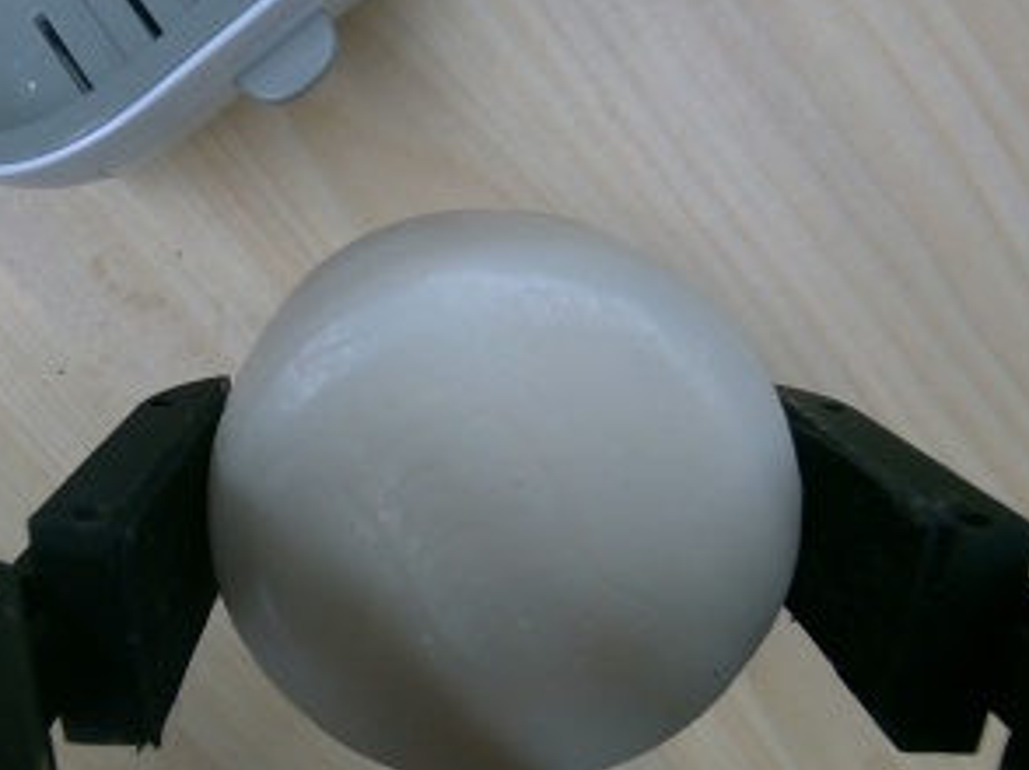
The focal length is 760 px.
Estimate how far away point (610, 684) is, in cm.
7.9
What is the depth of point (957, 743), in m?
0.072
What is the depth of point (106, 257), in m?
0.186
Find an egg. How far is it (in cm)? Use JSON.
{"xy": [505, 481], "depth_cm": 7.5}
